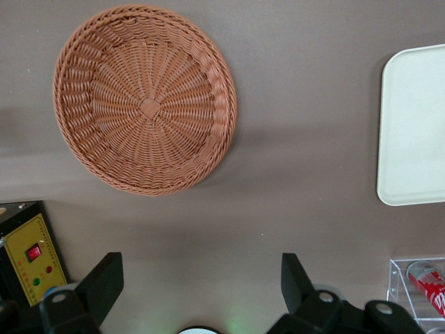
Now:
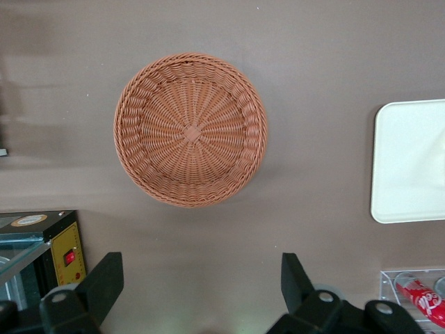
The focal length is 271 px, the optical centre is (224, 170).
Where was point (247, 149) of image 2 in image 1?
[217, 123]
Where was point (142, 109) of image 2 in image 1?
[89, 83]
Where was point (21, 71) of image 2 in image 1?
out of view
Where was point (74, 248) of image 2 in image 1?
[41, 242]
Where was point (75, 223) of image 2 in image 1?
[40, 215]
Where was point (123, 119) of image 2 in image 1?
[64, 97]
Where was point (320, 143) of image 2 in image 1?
[309, 111]
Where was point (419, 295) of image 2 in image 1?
[436, 291]
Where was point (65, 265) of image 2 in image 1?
[28, 261]
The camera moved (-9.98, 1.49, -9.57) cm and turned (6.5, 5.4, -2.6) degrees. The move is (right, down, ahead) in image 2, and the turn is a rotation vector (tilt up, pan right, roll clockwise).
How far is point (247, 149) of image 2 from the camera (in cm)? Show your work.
Same point in image 1: (217, 123)
Lens distortion: small
With the camera's turn undone = (217, 123) rotated by (-6.5, -5.4, 2.6) degrees = (193, 153)
Parallax in x = 193 - 247 = -54 px
Pixels from centre = 193 - 224 = -31 px
Depth = (focal length × move right - pixels from centre × move ahead) / parallax = (271 × (-9.98) - (-31) × (-9.57)) / (-54) = (-2704.58 - 296.67) / (-54) = -3001.25 / (-54) = 55.6 cm
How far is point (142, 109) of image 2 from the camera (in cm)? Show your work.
Same point in image 1: (89, 83)
Lens distortion: small
With the camera's turn undone = (89, 83) rotated by (-6.5, -5.4, 2.6) degrees = (64, 106)
Parallax in x = 64 - 142 = -78 px
Pixels from centre = 64 - 224 = -160 px
Depth = (focal length × move right - pixels from centre × move ahead) / parallax = (271 × (-9.98) - (-160) × (-9.57)) / (-78) = (-2704.58 - 1531.2) / (-78) = -4235.78 / (-78) = 54.3 cm
